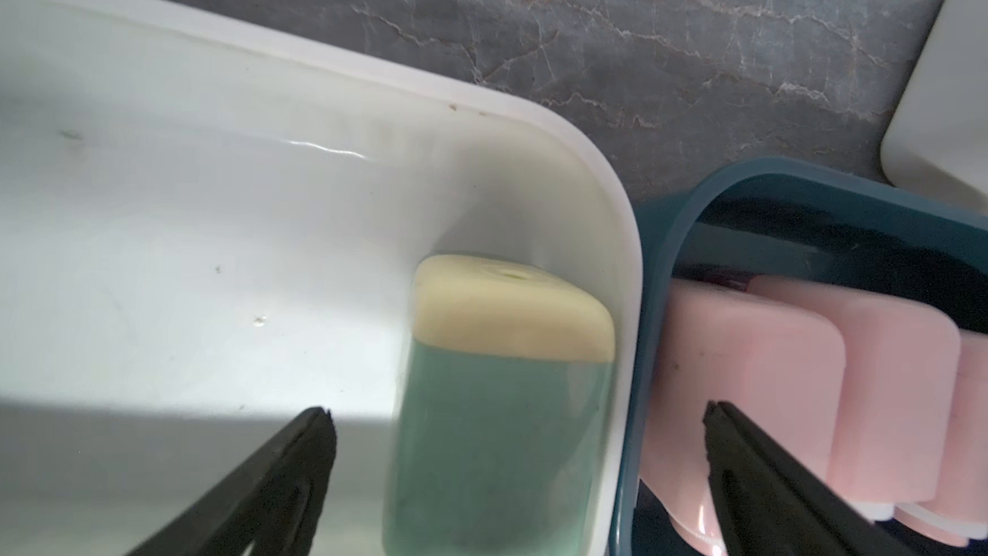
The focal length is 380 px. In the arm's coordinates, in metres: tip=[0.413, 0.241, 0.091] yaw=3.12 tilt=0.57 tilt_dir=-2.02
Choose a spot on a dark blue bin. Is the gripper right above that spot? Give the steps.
Dark blue bin: pixel (788, 238)
Going straight down, the gripper lands at: (517, 437)
Error right in the image ~ 0.175 m
Error up in the image ~ 0.050 m
Image right, in the arm's axes = (cos(yaw), sin(yaw)) = (cos(3.12), sin(3.12)) = (-1.000, 0.022)
Image up, in the arm's axes = (-sin(yaw), cos(yaw)) = (-0.022, -1.000)
Move = error right * image right + error up * image up = 0.175 * (-1.000, 0.022) + 0.050 * (-0.022, -1.000) = (-0.176, -0.046) m
Target = tip + move = (0.413, 0.241) + (-0.176, -0.046) = (0.237, 0.195) m
Distance to move = sqrt((-0.176)**2 + (-0.046)**2) = 0.182 m
Lined up (within 0.02 m)? 0.182 >= 0.02, so no
